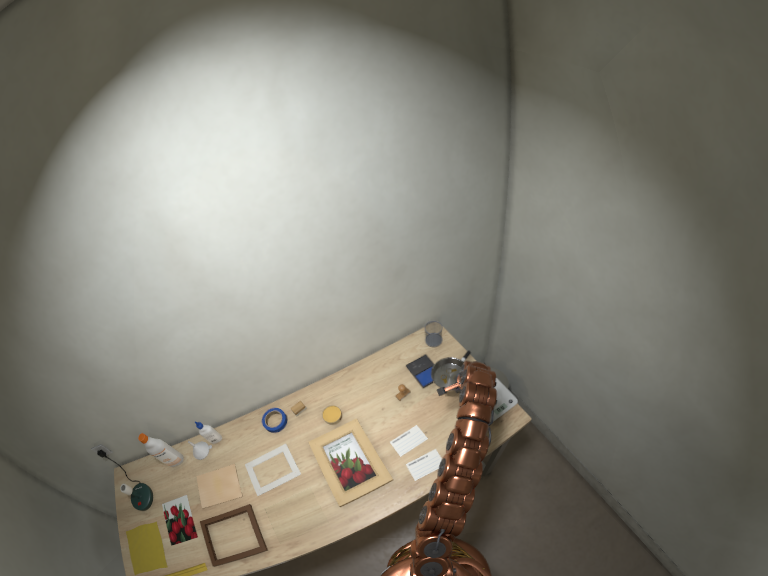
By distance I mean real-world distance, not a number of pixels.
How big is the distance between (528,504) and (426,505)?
132.8 cm

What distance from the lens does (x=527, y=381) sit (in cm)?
177.7

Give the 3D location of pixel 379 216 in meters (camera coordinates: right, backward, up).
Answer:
(-0.016, -1.084, 0.247)

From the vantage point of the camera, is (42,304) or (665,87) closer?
(665,87)

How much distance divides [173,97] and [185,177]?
0.22 metres

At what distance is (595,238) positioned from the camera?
3.294ft

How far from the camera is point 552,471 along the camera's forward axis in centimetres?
158.5

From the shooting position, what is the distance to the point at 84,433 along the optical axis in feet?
2.82

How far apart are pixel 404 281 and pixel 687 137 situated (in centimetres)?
116.8

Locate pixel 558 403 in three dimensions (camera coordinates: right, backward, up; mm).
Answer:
(1000, -1557, -662)

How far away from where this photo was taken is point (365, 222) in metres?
1.07

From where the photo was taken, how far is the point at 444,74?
88.2 centimetres

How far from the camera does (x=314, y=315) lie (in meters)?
1.18

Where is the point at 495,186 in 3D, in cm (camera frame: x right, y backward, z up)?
(48.4, -128.0, 44.1)

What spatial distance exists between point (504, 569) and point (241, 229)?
2080mm

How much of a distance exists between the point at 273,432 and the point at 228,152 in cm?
108.0

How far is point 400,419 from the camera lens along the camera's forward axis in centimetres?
119.9

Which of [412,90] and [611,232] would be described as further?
[611,232]

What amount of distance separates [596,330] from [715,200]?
765mm

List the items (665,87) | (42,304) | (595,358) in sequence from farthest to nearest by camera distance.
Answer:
(595,358) > (42,304) > (665,87)

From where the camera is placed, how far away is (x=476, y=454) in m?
0.67

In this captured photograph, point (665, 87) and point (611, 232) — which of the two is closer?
point (665, 87)

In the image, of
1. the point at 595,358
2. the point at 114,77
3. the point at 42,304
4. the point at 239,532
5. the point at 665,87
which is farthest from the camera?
the point at 595,358
